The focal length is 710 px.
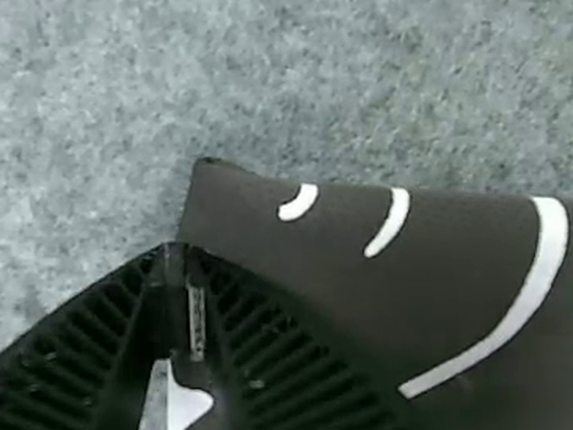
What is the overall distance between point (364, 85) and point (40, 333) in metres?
0.068

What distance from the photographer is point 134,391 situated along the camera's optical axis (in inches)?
4.25

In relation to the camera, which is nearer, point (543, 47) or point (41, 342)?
point (41, 342)

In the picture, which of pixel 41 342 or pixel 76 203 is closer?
pixel 41 342

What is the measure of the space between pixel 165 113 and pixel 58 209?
2.5cm

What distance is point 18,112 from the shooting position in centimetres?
11.9

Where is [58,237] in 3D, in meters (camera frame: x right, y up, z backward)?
(-0.040, -0.004, -0.124)

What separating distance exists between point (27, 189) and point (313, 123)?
2.04 inches

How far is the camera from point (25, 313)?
126 mm

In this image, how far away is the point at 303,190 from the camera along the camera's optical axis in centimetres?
12.2

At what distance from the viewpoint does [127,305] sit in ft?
0.370

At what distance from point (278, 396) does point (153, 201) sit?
0.154 feet

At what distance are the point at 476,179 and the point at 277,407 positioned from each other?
0.062 metres

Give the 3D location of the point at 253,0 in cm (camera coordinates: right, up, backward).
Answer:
(-0.6, 3.7, -12.2)

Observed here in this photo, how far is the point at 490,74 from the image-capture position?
128 millimetres

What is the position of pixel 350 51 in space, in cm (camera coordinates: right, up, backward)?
(1.1, 2.9, -12.5)

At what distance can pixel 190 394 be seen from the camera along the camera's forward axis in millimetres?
122

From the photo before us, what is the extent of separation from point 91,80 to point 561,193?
86 millimetres

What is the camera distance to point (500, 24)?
0.127 m

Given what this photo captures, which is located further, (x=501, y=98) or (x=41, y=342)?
(x=501, y=98)

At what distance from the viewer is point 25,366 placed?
9.6 cm
